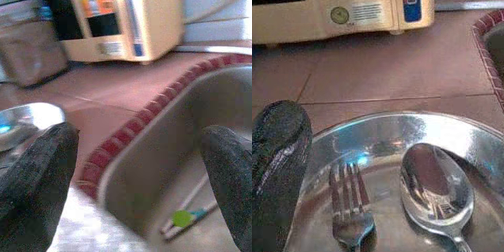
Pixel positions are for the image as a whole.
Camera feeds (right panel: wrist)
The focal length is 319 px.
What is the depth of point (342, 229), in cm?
17.6
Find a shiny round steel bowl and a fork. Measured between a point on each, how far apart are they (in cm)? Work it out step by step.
Shiny round steel bowl: pixel (496, 183), depth ≈ 18.0 cm
Fork: pixel (350, 217), depth ≈ 18.2 cm
Offset across the image ≈ 8.5 cm
Depth offset = 18.2 − 18.0 = 0.2 cm
Total distance = √(offset across the image² + depth offset²) = √(8.5² + 0.2²) = 8.5 cm
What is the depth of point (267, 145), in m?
0.08
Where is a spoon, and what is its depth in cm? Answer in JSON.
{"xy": [439, 194], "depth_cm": 17.7}
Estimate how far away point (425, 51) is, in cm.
34.6
